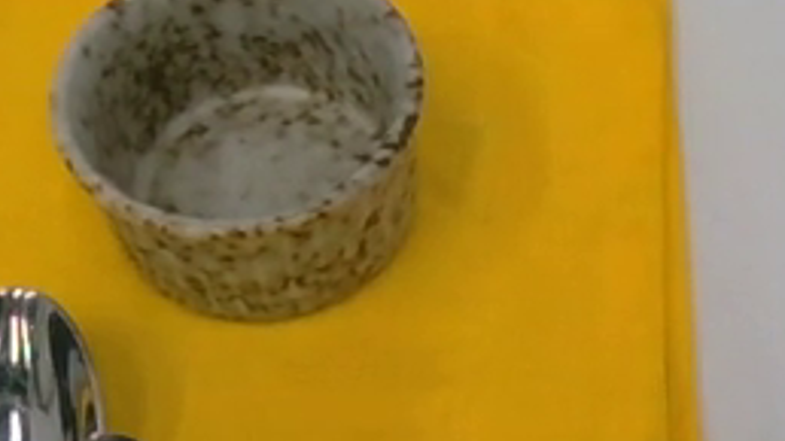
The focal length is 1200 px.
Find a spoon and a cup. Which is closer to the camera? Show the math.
Spoon: pixel (1, 396), depth ≈ 21.2 cm
Cup: pixel (238, 101), depth ≈ 27.3 cm
Compare the depths: 21.2 < 27.3
Closer to the camera: spoon
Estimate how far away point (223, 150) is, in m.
0.265
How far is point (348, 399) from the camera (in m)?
0.238
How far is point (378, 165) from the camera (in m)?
0.224
